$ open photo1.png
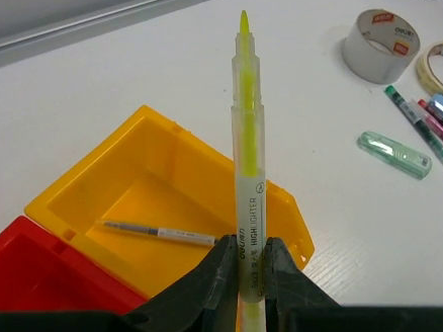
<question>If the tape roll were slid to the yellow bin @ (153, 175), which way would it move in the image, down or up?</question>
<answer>Down.</answer>
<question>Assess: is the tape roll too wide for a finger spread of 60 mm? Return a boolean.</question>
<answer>True</answer>
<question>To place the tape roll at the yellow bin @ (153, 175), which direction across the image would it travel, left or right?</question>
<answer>Left.</answer>
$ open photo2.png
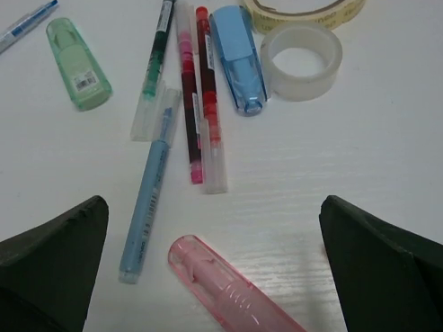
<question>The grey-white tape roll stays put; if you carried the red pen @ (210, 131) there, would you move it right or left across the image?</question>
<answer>Right.</answer>
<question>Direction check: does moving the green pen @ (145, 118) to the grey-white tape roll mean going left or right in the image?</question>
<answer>Right.</answer>
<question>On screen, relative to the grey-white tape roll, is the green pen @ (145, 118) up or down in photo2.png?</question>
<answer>Down.</answer>
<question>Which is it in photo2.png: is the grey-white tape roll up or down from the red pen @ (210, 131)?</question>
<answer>Up.</answer>
